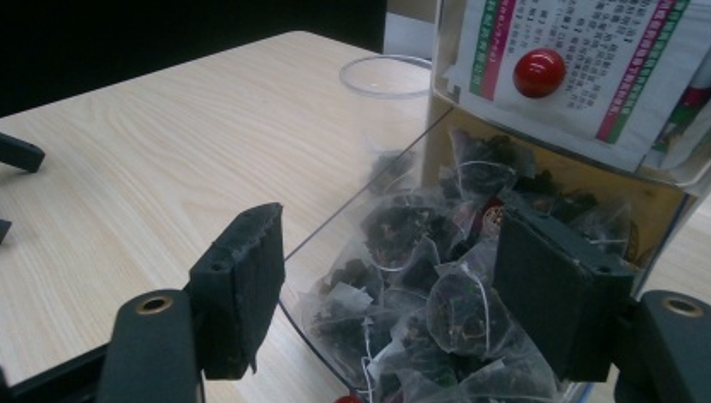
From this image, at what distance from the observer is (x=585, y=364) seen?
71 millimetres

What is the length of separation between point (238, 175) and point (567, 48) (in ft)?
0.863

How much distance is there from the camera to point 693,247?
0.822 feet

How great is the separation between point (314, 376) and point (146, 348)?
0.506ft

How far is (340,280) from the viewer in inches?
7.31

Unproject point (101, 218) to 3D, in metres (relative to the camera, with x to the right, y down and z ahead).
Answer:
(-0.196, 0.013, 0.287)

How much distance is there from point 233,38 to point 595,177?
0.901 m

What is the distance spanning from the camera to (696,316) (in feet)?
0.197

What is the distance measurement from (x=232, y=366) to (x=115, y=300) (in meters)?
0.204

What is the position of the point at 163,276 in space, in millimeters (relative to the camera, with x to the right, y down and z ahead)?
(-125, 49, 243)

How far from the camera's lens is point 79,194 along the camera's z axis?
30.9 cm

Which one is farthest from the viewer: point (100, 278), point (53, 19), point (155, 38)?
point (155, 38)

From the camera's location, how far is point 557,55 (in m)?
0.134

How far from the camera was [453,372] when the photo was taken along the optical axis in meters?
0.139

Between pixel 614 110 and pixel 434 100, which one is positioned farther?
pixel 434 100

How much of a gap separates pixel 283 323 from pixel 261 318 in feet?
0.468

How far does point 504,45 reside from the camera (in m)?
0.149

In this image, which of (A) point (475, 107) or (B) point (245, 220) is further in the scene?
(A) point (475, 107)

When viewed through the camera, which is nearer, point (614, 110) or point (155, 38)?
point (614, 110)

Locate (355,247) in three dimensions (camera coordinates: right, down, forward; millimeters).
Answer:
(0, 24, 196)

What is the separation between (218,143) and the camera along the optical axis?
0.364 m

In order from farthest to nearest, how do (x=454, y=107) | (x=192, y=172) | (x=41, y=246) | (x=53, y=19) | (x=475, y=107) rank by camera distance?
(x=53, y=19), (x=192, y=172), (x=41, y=246), (x=454, y=107), (x=475, y=107)

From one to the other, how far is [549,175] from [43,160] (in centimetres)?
42.6
